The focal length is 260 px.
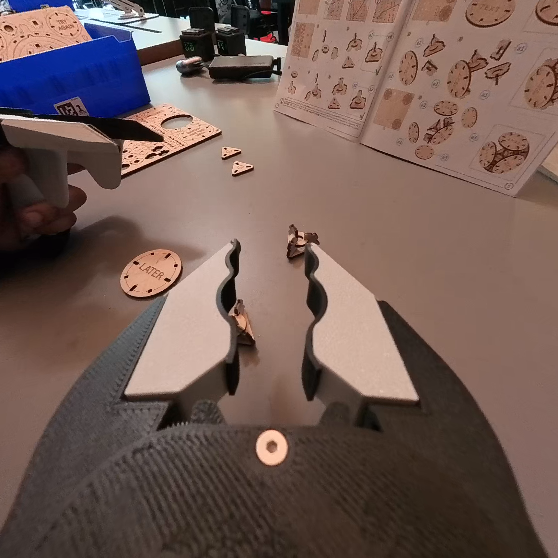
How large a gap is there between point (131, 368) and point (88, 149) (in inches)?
6.50

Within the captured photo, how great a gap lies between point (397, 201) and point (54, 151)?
290 millimetres

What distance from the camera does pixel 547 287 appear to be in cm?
20.0

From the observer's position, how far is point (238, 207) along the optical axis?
10.92 inches

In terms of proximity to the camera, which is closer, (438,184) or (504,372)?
(504,372)

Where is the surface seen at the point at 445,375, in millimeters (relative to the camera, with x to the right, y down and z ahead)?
(43, 24, 70)

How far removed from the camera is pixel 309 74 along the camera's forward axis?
36.4 centimetres

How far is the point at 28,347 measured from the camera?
194 millimetres

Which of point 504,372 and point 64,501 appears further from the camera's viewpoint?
point 504,372

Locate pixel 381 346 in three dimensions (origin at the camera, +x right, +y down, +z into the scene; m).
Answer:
(0.029, 0.019, 0.077)

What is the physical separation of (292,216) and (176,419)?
226 mm

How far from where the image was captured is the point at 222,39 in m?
0.584

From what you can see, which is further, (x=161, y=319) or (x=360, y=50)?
(x=360, y=50)

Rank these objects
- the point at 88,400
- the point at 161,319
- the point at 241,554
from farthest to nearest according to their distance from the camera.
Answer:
the point at 161,319
the point at 88,400
the point at 241,554

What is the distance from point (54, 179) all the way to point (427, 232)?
0.303 m

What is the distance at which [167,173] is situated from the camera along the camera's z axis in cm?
32.7

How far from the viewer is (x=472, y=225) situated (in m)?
0.242

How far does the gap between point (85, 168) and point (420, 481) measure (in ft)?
0.978

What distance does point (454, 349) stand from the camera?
177mm

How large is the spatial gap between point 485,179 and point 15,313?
0.454 metres

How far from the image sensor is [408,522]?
1.72 inches

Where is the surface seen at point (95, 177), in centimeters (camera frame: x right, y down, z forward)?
(-16.8, -9.5, 23.0)

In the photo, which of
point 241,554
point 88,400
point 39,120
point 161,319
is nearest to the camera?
point 241,554
